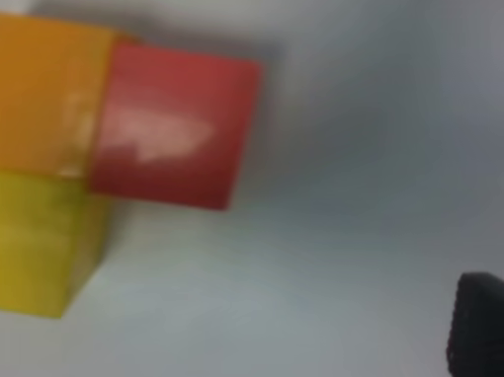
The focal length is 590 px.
For the TCP to aim directly at the orange block @ (35, 70), the required in-plane correction is 0.043 m to the left and 0.037 m up.
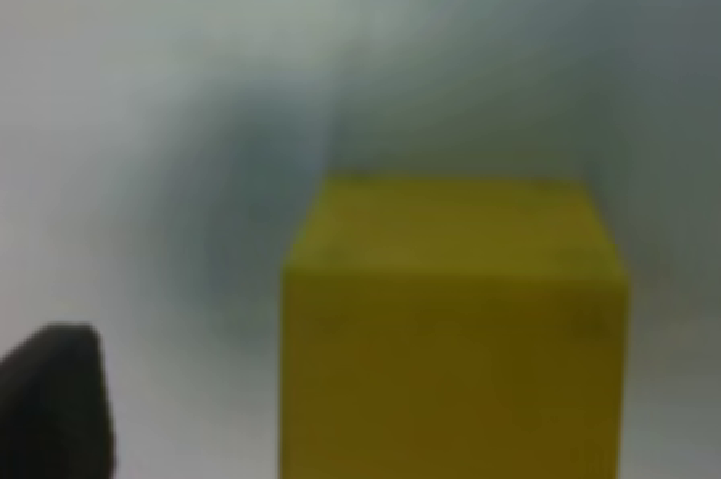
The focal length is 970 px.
For the TCP to aim directly at the yellow block, the required in-plane correction is 0.001 m to the right and 0.011 m up.
